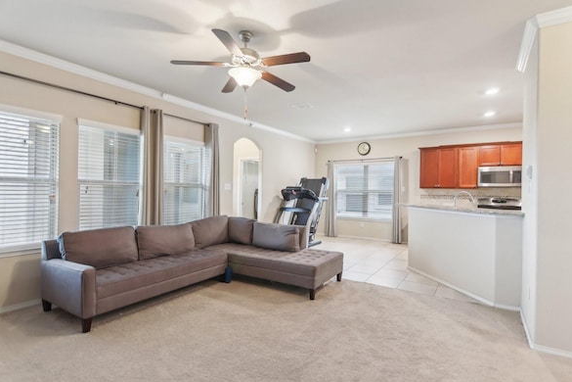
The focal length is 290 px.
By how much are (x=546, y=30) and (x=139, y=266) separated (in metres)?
4.45

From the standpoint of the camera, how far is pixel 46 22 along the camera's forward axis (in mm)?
2662

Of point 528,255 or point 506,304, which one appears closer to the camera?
point 528,255

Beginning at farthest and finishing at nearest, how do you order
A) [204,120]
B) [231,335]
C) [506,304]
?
1. [204,120]
2. [506,304]
3. [231,335]

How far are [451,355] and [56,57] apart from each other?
495 centimetres

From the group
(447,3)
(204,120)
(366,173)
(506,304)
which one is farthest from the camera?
(366,173)

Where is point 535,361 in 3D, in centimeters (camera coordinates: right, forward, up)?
(192, 215, -131)

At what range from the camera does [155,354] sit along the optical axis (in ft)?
7.54

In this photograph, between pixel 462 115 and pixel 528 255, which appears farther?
pixel 462 115

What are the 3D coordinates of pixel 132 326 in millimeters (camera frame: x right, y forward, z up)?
(-1437, 2749, -1273)

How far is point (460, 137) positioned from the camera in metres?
6.40

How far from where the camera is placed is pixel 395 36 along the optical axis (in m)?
2.70

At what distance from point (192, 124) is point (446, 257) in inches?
179

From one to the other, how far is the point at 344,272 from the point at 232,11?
376 cm

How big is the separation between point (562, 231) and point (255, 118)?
496 centimetres

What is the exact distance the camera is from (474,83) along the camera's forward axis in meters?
3.82

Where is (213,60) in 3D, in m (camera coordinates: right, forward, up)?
(-0.83, 3.36, 1.50)

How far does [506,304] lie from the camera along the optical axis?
3196 millimetres

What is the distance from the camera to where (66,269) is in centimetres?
278

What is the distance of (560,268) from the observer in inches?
86.7

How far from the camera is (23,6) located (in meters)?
2.44

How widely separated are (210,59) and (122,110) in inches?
64.6

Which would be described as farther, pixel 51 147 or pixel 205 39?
pixel 51 147
